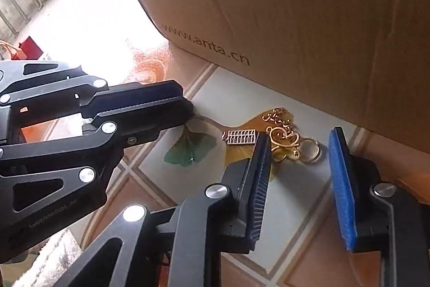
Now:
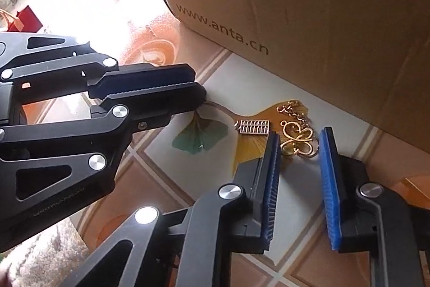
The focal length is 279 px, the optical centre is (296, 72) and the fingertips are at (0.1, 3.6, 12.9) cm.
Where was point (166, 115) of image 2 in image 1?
[153, 129]
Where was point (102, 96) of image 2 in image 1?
[93, 115]
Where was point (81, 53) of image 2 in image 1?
[73, 76]
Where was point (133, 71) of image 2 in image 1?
[122, 90]
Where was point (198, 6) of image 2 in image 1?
[181, 23]
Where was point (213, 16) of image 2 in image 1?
[195, 32]
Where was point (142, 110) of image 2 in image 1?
[131, 126]
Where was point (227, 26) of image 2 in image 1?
[208, 40]
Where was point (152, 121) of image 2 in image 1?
[140, 135]
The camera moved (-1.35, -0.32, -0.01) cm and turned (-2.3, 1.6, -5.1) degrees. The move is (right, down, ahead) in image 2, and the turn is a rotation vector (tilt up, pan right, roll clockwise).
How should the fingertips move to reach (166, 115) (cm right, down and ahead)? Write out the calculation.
Match in image 1: (153, 129)
Lens distortion: too large to triangulate
Depth by eye ≈ 11.7 cm
Right of the camera ≈ -6.0 cm
Down from the camera ≈ 2.0 cm
Offset = (right, down, depth) − fingertips = (-6.0, 2.0, 11.7) − (0.1, 3.6, 12.9) = (-6.1, -1.6, -1.2) cm
Between the fingers? no
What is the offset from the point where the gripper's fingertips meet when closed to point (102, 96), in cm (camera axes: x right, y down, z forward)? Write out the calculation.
Match in image 1: (93, 115)
Lens distortion: too large to triangulate
Depth by eye ≈ 11.1 cm
Right of the camera ≈ -9.4 cm
Down from the camera ≈ 1.1 cm
Offset = (right, down, depth) − fingertips = (-9.4, 1.1, 11.1) − (0.1, 3.6, 12.9) = (-9.5, -2.5, -1.8) cm
Between the fingers? no
